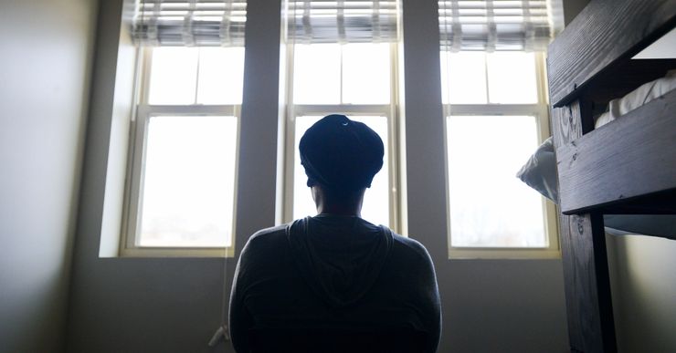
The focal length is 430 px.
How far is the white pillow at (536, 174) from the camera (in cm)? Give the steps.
Edge pixels: (551, 138), (552, 201)
True size ≈ 18.8 cm
Size in pixels = √((552 - 551)² + (201 - 138)²) = 63 px
Depth = focal length · true size / size in pixels = 430 · 18.8 / 63 = 128.3 cm
